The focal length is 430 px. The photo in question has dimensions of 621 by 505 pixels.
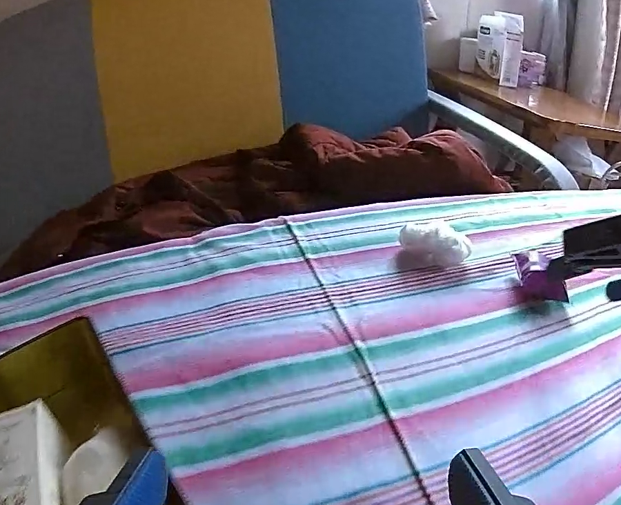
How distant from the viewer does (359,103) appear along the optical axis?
3.075 feet

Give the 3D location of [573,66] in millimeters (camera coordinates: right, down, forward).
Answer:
(981, -766, 1285)

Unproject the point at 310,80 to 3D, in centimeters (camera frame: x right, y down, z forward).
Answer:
(0.1, -38.5, 88.7)

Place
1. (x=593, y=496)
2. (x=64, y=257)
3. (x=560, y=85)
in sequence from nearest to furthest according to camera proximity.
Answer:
(x=593, y=496) < (x=64, y=257) < (x=560, y=85)

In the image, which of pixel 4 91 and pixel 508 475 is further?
pixel 4 91

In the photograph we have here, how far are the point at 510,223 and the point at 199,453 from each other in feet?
1.358

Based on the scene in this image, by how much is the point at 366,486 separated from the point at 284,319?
0.147 metres

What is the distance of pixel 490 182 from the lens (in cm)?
54.1

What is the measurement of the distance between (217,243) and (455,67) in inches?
48.89

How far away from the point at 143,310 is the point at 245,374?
4.68 inches

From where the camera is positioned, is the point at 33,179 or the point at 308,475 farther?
the point at 33,179

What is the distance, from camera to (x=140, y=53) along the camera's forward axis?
767mm

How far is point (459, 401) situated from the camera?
0.841 feet

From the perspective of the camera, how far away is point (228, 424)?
9.49 inches

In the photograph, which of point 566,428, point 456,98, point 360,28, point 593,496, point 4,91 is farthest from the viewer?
point 456,98

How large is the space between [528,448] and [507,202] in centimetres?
36.0

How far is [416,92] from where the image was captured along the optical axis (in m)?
0.971

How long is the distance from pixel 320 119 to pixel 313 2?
284 millimetres

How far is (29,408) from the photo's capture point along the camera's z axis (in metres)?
0.188

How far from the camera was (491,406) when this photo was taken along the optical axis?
0.827 feet

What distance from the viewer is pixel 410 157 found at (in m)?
0.568

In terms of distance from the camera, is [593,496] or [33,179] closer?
[593,496]

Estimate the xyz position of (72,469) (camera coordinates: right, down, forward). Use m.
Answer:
(-0.123, 0.105, 0.171)
